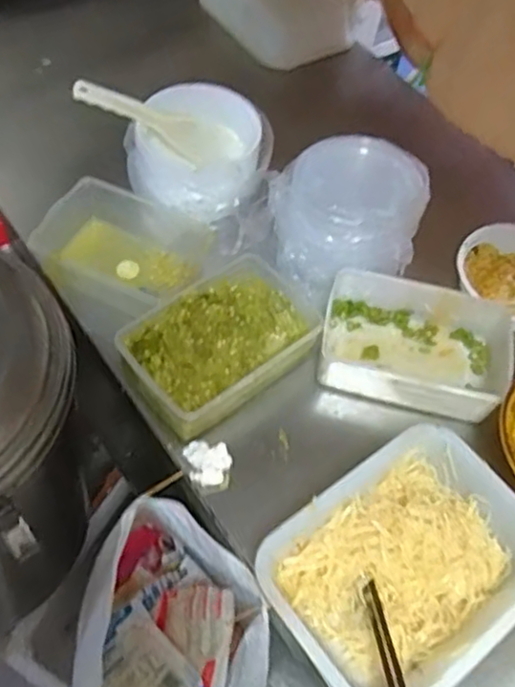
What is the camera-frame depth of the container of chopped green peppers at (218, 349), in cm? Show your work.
Edge pixels: (153, 408), (308, 303)
Actual size across the view ≈ 23.0 cm
Size in pixels = sqrt((308 - 153)^2 + (408 - 303)^2) = 187 px
Focal length ≈ 670 px
Distance from the camera = focal length * actual size / size in pixels = 670 * 23.0 / 187 = 82.4 cm
